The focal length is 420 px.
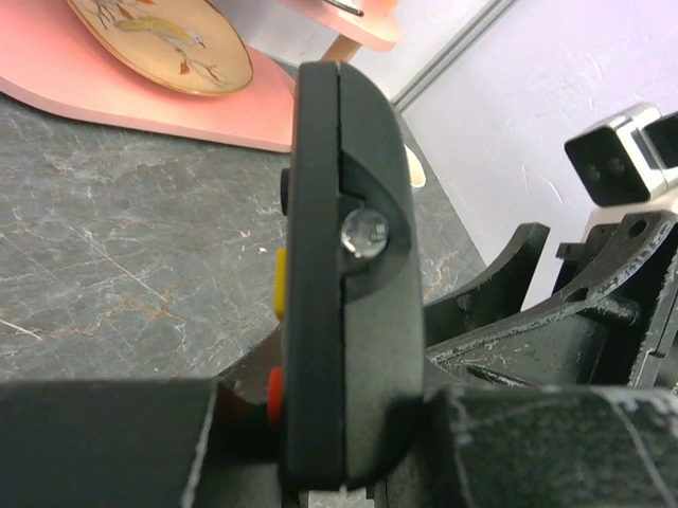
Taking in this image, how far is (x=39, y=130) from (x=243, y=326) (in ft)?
0.770

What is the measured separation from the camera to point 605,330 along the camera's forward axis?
0.152m

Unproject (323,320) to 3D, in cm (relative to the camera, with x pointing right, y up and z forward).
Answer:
(-0.3, -0.9, 5.8)

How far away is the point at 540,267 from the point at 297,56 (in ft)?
1.889

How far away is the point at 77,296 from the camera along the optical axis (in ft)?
0.970

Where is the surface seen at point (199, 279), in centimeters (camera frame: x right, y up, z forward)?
(-12.9, -2.2, 36.8)

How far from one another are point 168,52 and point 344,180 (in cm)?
46.0

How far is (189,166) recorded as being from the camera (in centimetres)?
42.8

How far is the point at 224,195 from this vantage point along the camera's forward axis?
1.441 ft

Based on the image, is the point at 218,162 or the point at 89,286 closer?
the point at 89,286

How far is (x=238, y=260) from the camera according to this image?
1.339ft

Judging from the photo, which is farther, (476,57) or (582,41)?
(476,57)

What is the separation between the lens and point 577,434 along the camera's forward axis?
34 mm

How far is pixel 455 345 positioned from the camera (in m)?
0.152

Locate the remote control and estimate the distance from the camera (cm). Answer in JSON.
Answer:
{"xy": [339, 319], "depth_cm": 5.9}

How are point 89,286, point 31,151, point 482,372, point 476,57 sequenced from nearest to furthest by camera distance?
point 482,372, point 89,286, point 31,151, point 476,57

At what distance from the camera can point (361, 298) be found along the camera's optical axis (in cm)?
6.0

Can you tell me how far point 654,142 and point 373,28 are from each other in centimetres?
32.0
